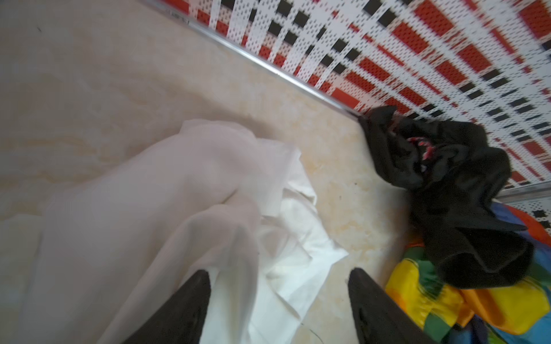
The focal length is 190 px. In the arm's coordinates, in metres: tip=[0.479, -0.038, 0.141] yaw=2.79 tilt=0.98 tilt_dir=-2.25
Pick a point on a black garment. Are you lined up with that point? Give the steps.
Black garment: at (454, 232)
Spot straight below the gripper: (221, 274)
Offset right in the image ≈ 0.294 m
Offset up in the image ≈ 0.045 m
Image right, in the arm's axes = (cos(yaw), sin(yaw)) = (cos(2.79), sin(2.79)) = (-0.939, 0.344)
Image up, in the arm's axes = (-sin(yaw), cos(yaw)) = (-0.344, -0.939)
Move = offset right * image right + offset up * image up = 0.294 * (-0.939, 0.344) + 0.045 * (-0.344, -0.939) = (-0.292, 0.059) m
Target = tip + move = (0.479, -0.038) + (-0.292, 0.059) = (0.187, 0.021) m
Length of the move = sqrt((-0.292)^2 + 0.059^2) = 0.298 m
Lined up (within 0.02 m)? 0.298 >= 0.02, so no
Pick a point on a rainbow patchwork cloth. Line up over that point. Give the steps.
Rainbow patchwork cloth: at (496, 316)
Spot straight below the gripper: (221, 274)
Offset right in the image ≈ 0.355 m
Offset up in the image ≈ -0.053 m
Image right, in the arm's axes = (cos(yaw), sin(yaw)) = (cos(2.79), sin(2.79)) = (-0.939, 0.344)
Image up, in the arm's axes = (-sin(yaw), cos(yaw)) = (-0.344, -0.939)
Move = offset right * image right + offset up * image up = 0.355 * (-0.939, 0.344) + (-0.053) * (-0.344, -0.939) = (-0.315, 0.172) m
Target = tip + move = (0.479, -0.038) + (-0.315, 0.172) = (0.164, 0.134) m
Length of the move = sqrt((-0.315)^2 + 0.172^2) = 0.359 m
Lined up before the move (within 0.02 m)? 0.359 >= 0.02, so no
